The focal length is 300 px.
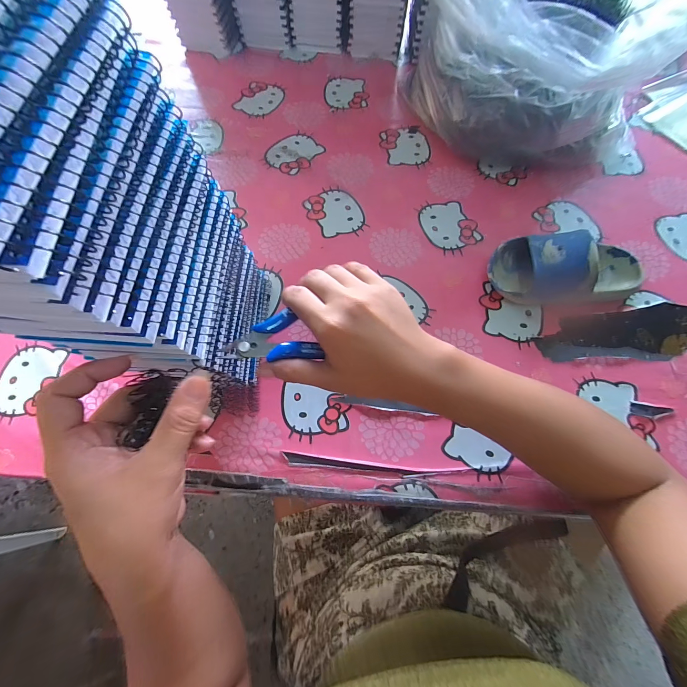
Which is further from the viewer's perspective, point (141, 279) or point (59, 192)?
point (141, 279)

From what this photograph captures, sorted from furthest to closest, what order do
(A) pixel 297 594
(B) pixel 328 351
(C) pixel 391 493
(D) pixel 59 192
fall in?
(A) pixel 297 594
(C) pixel 391 493
(B) pixel 328 351
(D) pixel 59 192

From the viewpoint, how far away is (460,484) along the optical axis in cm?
29.4

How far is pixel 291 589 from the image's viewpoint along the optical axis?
0.389 meters

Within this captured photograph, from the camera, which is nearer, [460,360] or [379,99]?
[460,360]

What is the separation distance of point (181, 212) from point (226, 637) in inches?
12.88

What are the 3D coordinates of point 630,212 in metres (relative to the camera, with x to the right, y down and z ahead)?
(0.408, -0.186, 0.422)

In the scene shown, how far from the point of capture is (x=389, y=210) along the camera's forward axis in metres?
0.416

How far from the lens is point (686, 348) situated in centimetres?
33.7

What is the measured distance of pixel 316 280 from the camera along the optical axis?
21.8 centimetres

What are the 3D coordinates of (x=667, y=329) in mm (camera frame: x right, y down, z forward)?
(387, -17, 355)

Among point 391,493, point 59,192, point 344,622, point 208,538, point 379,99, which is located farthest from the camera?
point 208,538

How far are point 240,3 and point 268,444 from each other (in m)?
0.699

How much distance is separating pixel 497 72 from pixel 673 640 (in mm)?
509

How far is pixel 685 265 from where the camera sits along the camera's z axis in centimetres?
38.8

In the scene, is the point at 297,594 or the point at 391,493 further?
the point at 297,594

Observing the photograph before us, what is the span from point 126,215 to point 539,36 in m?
0.416

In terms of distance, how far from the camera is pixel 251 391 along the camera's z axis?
0.313 meters

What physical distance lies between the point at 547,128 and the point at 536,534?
52.1 centimetres

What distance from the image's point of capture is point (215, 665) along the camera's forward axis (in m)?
0.228

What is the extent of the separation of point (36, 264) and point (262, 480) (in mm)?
258

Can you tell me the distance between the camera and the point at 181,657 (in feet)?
0.664

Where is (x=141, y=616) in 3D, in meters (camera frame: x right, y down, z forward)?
(-0.120, 0.162, 0.176)
